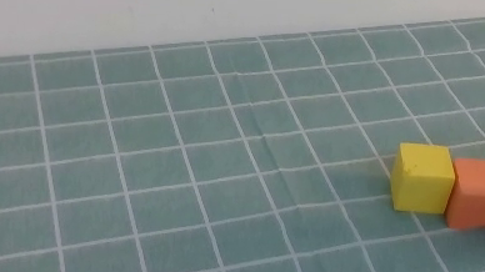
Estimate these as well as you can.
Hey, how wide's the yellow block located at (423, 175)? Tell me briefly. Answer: The real width of the yellow block located at (423, 175) is roughly 1.7 inches.
